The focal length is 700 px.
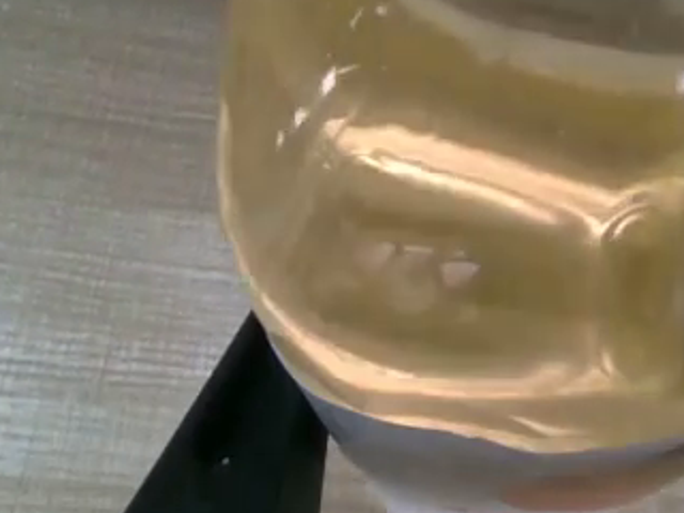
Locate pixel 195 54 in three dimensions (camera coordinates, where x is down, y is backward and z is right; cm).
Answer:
(-6.5, -23.6, -4.6)

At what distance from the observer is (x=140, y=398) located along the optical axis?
0.188m

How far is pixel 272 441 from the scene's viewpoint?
86 mm

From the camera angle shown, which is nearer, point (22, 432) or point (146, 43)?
point (22, 432)

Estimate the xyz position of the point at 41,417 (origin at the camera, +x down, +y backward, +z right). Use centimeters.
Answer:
(4.0, -18.4, -7.3)

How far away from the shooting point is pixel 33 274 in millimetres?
200

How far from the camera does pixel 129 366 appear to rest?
191 millimetres

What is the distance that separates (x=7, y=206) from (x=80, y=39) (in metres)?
0.060

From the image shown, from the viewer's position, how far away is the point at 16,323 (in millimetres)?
194

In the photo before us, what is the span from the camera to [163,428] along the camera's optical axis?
18.5 centimetres

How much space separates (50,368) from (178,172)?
0.216 feet

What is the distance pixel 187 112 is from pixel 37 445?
4.12 inches

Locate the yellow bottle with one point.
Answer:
(595, 221)

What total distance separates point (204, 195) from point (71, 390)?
65mm

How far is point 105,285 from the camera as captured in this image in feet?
0.658

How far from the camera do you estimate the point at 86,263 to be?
20.3 cm
